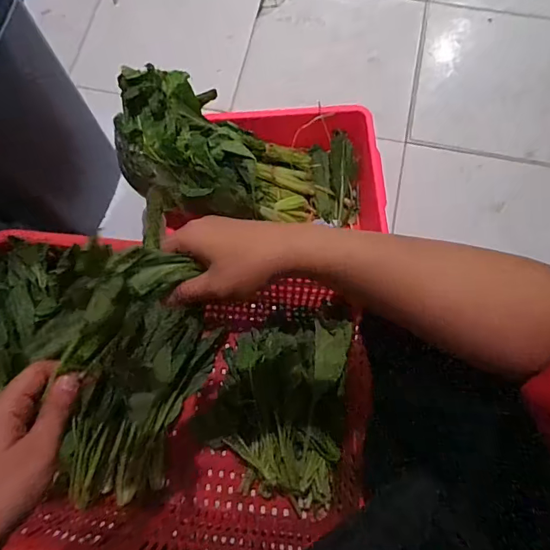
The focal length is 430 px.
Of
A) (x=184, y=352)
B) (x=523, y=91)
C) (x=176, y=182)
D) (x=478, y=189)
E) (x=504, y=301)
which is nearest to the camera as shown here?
(x=504, y=301)

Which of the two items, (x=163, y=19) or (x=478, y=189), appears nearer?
(x=478, y=189)

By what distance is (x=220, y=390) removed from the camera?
806 mm

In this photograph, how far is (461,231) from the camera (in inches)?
35.08

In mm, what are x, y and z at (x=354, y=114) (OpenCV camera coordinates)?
(154, -312, 830)

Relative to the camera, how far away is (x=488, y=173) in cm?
88.3

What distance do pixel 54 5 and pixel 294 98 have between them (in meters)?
0.70

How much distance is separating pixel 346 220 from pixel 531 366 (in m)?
0.58

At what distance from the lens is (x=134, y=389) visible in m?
0.71

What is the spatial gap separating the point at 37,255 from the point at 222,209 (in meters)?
0.28

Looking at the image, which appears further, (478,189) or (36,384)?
(478,189)

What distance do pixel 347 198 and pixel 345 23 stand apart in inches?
19.28

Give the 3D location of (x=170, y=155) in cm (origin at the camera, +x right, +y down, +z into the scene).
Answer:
(-15.7, -17.8, 63.9)

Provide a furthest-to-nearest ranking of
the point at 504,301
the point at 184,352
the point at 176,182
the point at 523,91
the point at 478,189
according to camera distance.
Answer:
the point at 523,91
the point at 478,189
the point at 184,352
the point at 176,182
the point at 504,301

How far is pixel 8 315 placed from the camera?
0.61 meters

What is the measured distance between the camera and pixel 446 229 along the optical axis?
897 mm

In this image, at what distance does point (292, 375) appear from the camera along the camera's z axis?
0.70 m

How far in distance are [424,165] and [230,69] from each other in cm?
51.1

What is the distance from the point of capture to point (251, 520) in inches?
29.42

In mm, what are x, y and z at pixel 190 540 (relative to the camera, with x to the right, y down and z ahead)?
(-118, 370, 597)

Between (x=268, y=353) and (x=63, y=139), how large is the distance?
0.54m

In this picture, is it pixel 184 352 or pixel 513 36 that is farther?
pixel 513 36

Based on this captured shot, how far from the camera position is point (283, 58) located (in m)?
1.04
